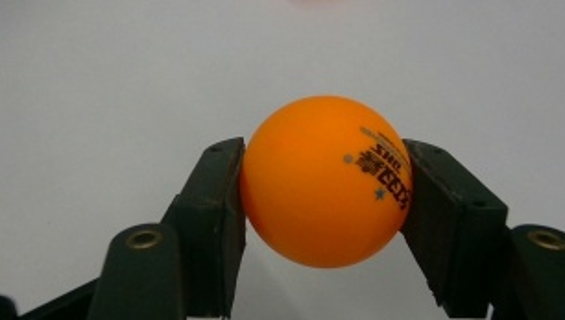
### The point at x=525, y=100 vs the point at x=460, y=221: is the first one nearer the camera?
No.

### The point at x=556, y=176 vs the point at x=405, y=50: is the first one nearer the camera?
Yes.

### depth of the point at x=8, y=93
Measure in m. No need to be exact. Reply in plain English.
Around 0.19 metres.

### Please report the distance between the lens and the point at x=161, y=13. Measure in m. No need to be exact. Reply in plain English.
Estimated at 0.22 metres.

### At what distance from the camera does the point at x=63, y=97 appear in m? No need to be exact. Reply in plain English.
I'd say 0.19 metres.

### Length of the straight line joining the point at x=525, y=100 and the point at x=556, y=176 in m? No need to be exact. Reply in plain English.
Straight line: 0.05 metres.

